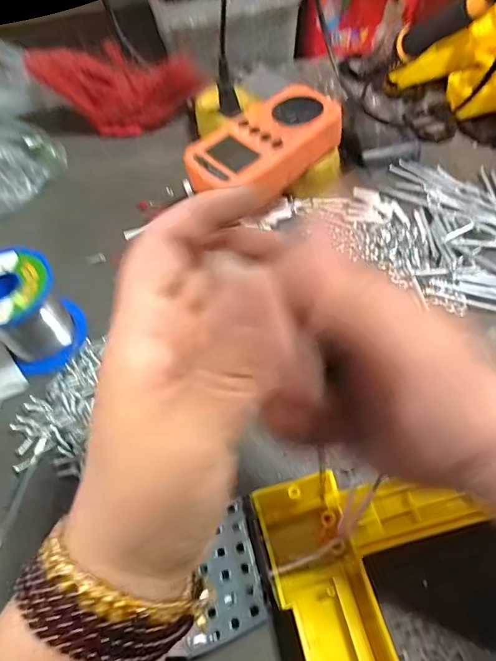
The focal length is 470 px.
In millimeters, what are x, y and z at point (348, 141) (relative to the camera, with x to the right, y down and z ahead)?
(99, -188, 462)

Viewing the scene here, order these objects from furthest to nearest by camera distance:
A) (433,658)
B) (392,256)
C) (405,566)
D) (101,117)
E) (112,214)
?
(101,117), (112,214), (392,256), (405,566), (433,658)

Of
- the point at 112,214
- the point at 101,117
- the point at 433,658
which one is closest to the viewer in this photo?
the point at 433,658

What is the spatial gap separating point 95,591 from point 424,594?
0.20 m

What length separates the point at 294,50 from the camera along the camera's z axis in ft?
1.79

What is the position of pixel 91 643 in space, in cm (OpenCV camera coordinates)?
(-4.5, 9.0, 13.4)

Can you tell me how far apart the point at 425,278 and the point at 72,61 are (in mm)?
396

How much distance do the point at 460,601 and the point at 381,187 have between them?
1.079 ft

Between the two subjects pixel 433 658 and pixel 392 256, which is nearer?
pixel 433 658

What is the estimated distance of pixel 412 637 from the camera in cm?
24.4

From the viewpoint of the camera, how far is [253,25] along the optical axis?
1.667 feet

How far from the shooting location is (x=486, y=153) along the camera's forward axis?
0.46 meters

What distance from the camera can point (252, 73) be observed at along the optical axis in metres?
0.54

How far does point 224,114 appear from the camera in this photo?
45.2cm

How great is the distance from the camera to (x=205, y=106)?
460mm

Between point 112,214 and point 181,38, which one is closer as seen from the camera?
point 112,214

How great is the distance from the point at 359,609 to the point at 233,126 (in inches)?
13.79

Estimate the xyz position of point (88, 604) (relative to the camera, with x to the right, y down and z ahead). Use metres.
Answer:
(-0.046, 0.079, 0.134)

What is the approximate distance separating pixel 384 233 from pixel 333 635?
0.29 meters

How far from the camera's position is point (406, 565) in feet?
0.86

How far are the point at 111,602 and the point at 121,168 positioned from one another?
0.42m

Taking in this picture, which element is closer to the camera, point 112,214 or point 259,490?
point 259,490

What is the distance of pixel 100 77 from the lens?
0.47 metres
